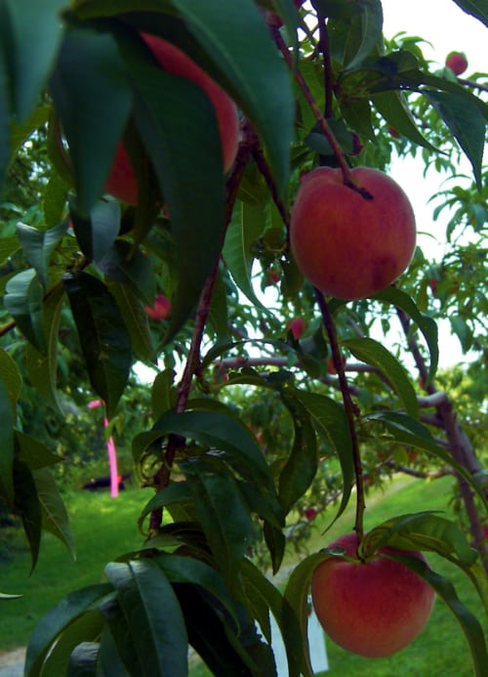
Is it the peach at (215,94) or the green leaf at (181,168) that's closer to the camera? Format: JSON
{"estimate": "green leaf"}
How much jaw opening does the peach at (215,94) require (centimeters)? Round it. Format: JSON
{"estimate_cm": 8}
What's the 3D distance the peach at (215,94) to the green leaf at (181,168) (centimeters)? Round it. Format: JSON
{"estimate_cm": 11}
